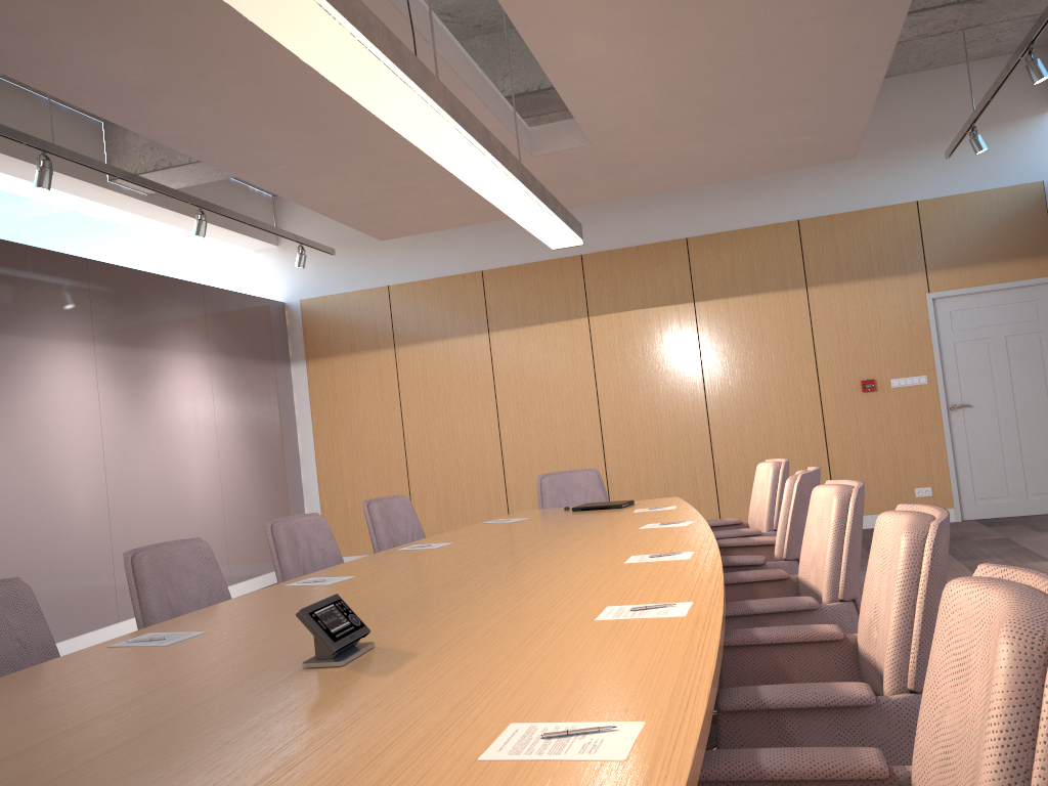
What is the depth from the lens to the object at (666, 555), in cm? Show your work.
Opposite edges: (648, 556), (684, 555)
Real size across the line of sight ≈ 12.9 cm
Size in the image = sqrt((684 - 648)^2 + (556 - 555)^2) = 36 px
Focal length ≈ 910 px
Depth = focal length * real size / size in the image = 910 * 12.9 / 36 = 326.1 cm
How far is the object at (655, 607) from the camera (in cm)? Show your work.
Opposite edges: (629, 609), (675, 604)
Real size across the line of sight ≈ 12.2 cm
Size in the image = sqrt((675 - 629)^2 + (609 - 604)^2) = 46 px
Depth = focal length * real size / size in the image = 910 * 12.2 / 46 = 241.3 cm
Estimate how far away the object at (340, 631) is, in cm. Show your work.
Opposite edges: (303, 662), (367, 635)
Real size across the line of sight ≈ 17.0 cm
Size in the image = sqrt((367 - 303)^2 + (662 - 635)^2) = 69 px
Depth = focal length * real size / size in the image = 910 * 17.0 / 69 = 224.2 cm
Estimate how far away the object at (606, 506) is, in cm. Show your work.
Opposite edges: (571, 507), (634, 503)
Real size across the line of sight ≈ 37.9 cm
Size in the image = sqrt((634 - 571)^2 + (507 - 503)^2) = 63 px
Depth = focal length * real size / size in the image = 910 * 37.9 / 63 = 547.4 cm
